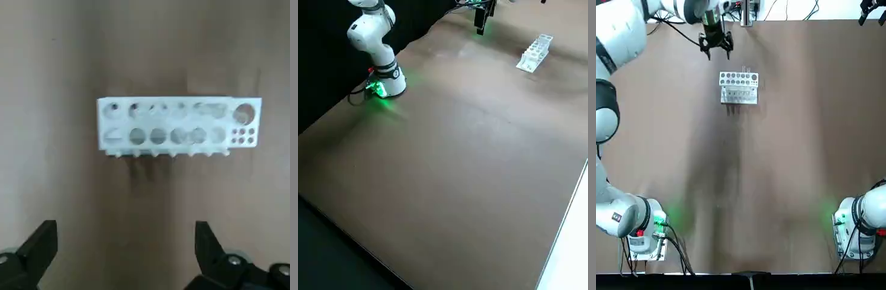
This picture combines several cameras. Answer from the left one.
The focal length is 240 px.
- L/R of the rack at x=179, y=124 w.r.t. gripper: Right
- Gripper-view vertical move to the rack at x=179, y=124: Up
- TCP to the rack at x=179, y=124 along tool axis: 6.5 in
